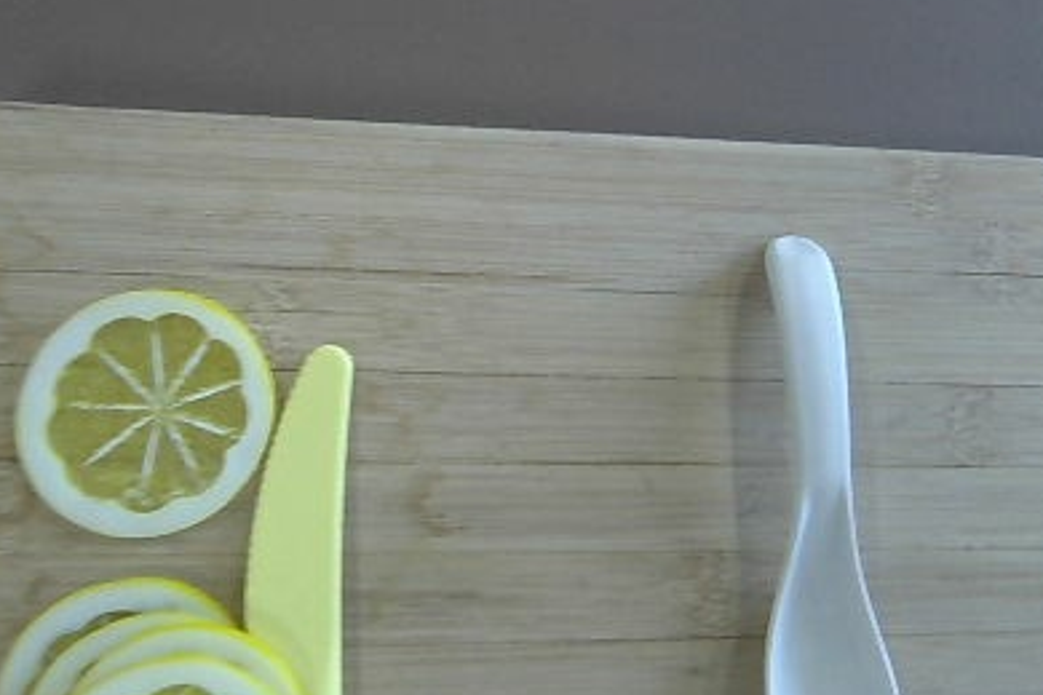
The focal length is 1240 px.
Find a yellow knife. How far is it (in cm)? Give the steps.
Pixel: (292, 597)
Endpoints: (244, 611), (340, 610)
Span in the image = √((340 - 244)² + (611 - 610)²) = 96 px
Actual span ≈ 2.3 cm
Distance from the camera = focal length · actual span / span in the image = 1240 · 2.3 / 96 = 29.7 cm
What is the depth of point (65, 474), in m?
0.291
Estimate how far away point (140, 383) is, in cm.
29.6
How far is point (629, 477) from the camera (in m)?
0.323
